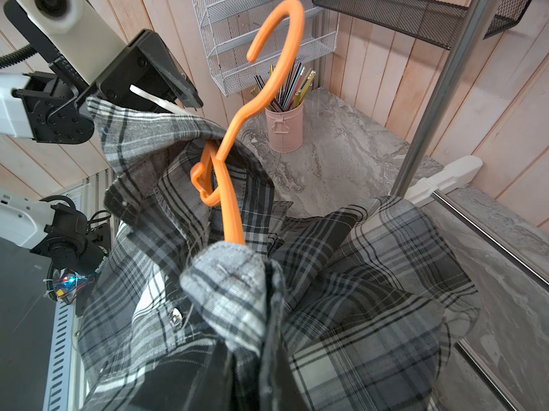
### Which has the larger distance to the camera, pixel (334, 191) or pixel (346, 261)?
It would be pixel (334, 191).

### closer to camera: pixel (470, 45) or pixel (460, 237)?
Should be pixel (470, 45).

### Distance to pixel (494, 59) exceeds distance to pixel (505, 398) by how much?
Around 4.4 inches deeper.

